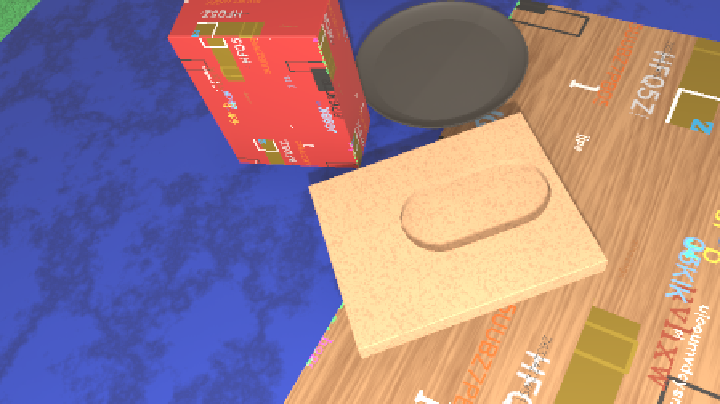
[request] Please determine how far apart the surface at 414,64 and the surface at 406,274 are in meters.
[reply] ~0.189 m
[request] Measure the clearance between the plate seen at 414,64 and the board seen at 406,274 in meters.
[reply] ~0.009 m
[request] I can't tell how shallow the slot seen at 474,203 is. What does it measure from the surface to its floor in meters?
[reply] ~0.007 m
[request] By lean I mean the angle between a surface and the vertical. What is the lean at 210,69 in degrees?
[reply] ~0°
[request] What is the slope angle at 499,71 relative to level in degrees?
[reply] ~1°
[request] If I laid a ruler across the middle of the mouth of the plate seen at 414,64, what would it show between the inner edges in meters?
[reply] ~0.132 m
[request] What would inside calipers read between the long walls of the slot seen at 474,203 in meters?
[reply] ~0.053 m
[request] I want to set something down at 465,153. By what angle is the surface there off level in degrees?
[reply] ~0°
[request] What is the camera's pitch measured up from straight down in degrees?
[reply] ~34°
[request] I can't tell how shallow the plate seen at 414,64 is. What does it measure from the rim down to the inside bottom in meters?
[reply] ~0.008 m
